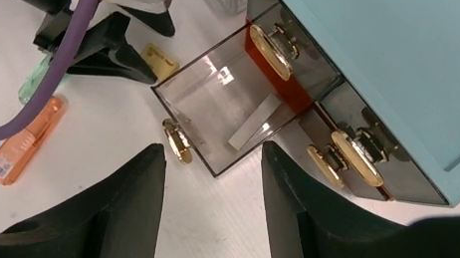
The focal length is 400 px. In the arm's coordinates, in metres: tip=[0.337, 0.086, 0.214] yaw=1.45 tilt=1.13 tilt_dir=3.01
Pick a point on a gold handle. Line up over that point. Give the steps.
Gold handle: at (177, 138)
Where the gripper would land: (217, 180)
Offset right in the image ≈ -0.030 m
Offset up in the image ≈ 0.030 m
Image right, in the arm's axes = (cos(yaw), sin(yaw)) = (cos(1.45), sin(1.45)) = (0.121, 0.993)
Image up, in the arm's axes = (-sin(yaw), cos(yaw)) = (-0.993, 0.121)
Move = offset right × image right + offset up × image up = -0.030 × (0.121, 0.993) + 0.030 × (-0.993, 0.121) = (-0.033, -0.026) m
Target = tip + move = (0.337, 0.086) + (-0.033, -0.026) = (0.304, 0.060) m
Length of the move = √((-0.033)² + (-0.026)²) = 0.042 m
Lined up to begin with (within 0.02 m)? 0.042 ≥ 0.02, so no
